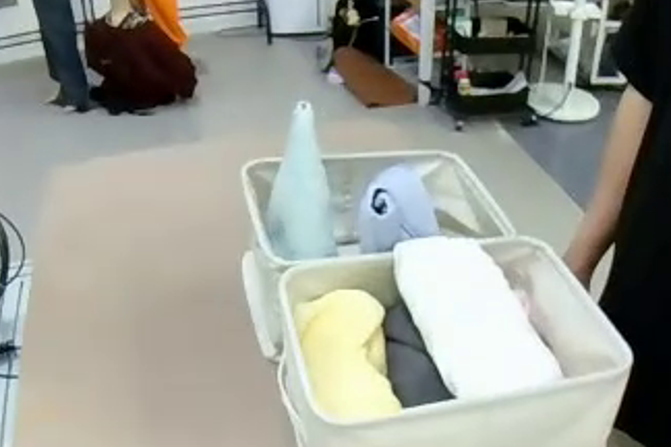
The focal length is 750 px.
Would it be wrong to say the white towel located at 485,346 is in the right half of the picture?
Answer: no
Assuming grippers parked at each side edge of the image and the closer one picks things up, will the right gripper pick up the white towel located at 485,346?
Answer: yes
